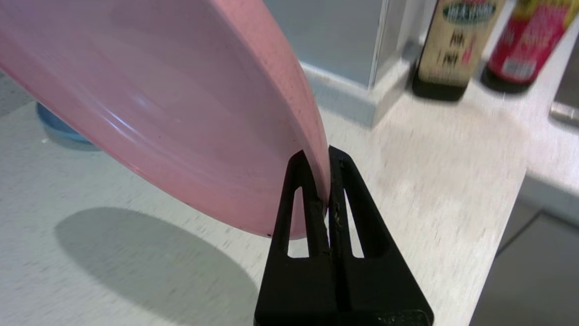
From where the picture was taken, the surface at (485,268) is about 0.300 metres away.
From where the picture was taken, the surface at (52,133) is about 0.449 metres away.
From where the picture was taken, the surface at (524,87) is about 0.442 metres away.
